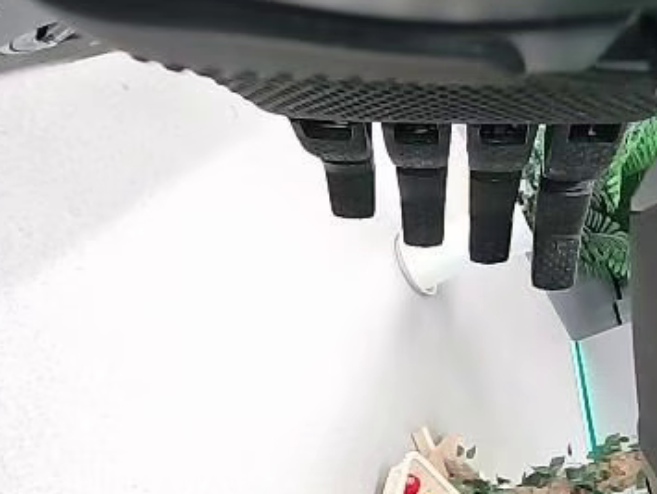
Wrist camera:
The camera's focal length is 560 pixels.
In this photo, of the spot at pixel (115, 152) and the spot at pixel (180, 463), the more distant one is the spot at pixel (115, 152).
From where the picture was taken, the spot at pixel (195, 291) is about 112.1 cm away.
The 3D distance between the spot at pixel (180, 463) and the spot at pixel (195, 291) comes to 32.2 cm.
